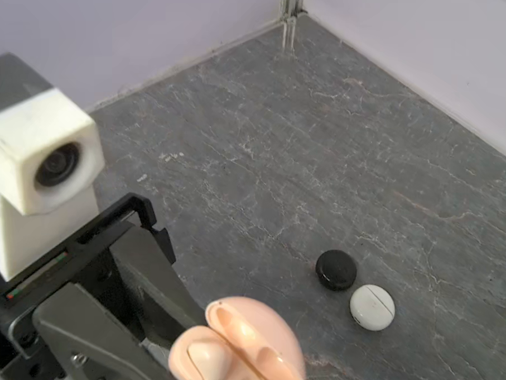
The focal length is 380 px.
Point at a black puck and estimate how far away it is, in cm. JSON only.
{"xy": [335, 266], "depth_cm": 46.6}
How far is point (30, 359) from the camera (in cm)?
16.2
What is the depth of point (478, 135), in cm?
61.3
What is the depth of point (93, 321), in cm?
15.0
